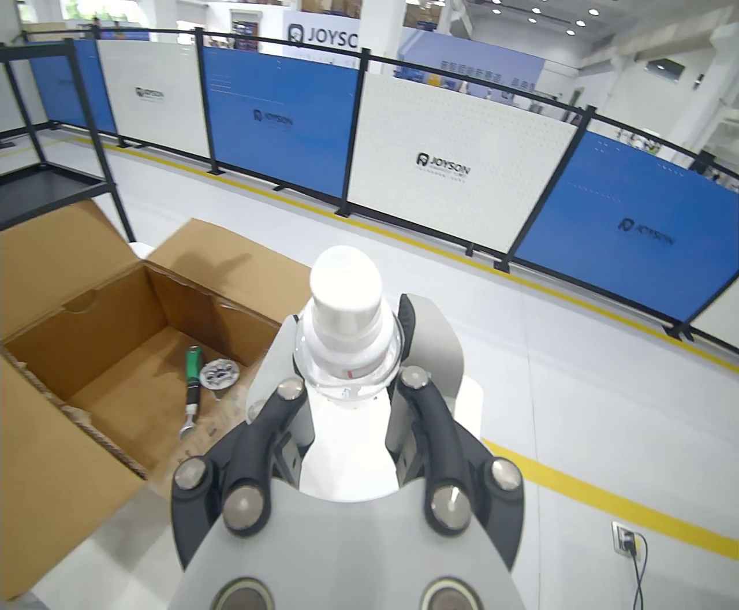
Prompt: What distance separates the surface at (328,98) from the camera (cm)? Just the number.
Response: 204.4

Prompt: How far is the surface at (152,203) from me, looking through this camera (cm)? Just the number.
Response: 207.4

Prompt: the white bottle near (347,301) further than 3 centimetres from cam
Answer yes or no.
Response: Yes

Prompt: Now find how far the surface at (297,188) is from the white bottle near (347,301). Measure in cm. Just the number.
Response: 282.7

